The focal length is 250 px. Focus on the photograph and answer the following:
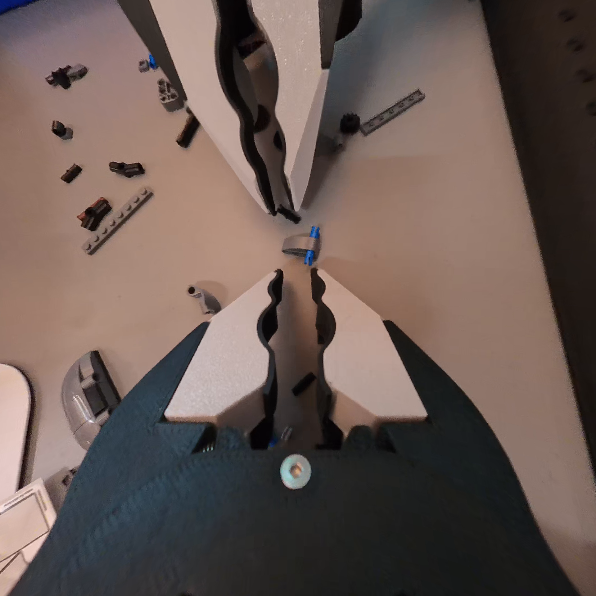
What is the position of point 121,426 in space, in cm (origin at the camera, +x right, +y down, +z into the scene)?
(-4.3, 3.1, 6.1)

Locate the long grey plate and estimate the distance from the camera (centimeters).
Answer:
(117, 221), 18.2 centimeters

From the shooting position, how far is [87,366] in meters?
0.159

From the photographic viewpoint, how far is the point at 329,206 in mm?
168

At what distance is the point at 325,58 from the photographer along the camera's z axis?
99mm

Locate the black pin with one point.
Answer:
(288, 214)

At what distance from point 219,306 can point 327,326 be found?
0.293 ft

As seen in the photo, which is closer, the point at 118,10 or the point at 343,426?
the point at 343,426

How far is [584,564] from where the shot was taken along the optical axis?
0.390 ft

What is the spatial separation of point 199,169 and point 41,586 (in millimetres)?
206

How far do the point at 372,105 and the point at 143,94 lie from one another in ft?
0.603

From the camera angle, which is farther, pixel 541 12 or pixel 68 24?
pixel 68 24

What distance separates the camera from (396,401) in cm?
6.6

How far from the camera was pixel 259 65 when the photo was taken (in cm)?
19.6

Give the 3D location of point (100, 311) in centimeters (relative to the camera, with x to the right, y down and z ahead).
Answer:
(-13.8, 1.0, 17.5)

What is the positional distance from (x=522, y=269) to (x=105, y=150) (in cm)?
30.7

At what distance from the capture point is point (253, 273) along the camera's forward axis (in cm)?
16.7

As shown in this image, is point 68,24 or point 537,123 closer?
point 537,123

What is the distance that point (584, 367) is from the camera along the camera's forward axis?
0.128 m
